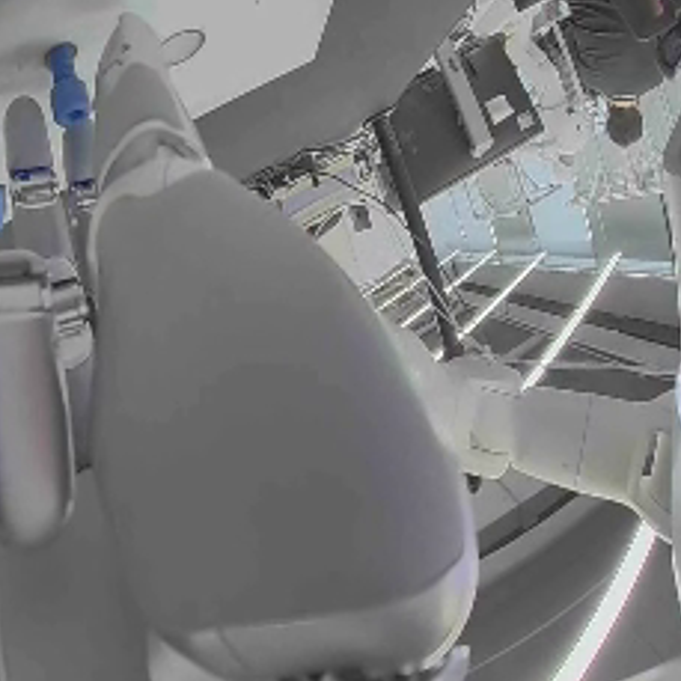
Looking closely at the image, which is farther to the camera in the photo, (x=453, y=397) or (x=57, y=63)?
(x=453, y=397)

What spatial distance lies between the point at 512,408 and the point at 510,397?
1.2 centimetres

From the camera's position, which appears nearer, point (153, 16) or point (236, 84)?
point (153, 16)

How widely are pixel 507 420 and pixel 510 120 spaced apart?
110.0 cm

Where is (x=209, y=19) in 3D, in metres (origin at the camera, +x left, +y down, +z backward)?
(0.046, -0.101, -0.130)

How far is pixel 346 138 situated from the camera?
25.65 inches

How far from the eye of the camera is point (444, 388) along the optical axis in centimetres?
47.9

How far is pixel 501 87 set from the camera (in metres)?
1.307

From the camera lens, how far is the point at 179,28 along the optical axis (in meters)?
0.123

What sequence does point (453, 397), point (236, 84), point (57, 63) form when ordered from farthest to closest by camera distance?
1. point (453, 397)
2. point (236, 84)
3. point (57, 63)

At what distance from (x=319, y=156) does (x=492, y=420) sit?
40.4 cm

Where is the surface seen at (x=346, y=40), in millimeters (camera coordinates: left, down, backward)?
(-13, -160, -245)

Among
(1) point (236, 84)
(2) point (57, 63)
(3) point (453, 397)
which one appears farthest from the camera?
(3) point (453, 397)

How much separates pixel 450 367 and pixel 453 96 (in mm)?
993

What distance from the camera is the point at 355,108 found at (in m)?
0.470

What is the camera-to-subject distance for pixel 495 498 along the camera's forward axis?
3.476m

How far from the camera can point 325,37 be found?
0.220 metres

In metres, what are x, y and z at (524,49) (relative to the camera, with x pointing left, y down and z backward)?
(-1.592, -1.663, -2.779)

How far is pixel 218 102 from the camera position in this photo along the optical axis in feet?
0.716

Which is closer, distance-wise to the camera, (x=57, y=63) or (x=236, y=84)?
(x=57, y=63)

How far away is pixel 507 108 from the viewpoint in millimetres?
1299

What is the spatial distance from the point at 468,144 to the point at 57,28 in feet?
4.530

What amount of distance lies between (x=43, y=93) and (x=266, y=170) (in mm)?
492
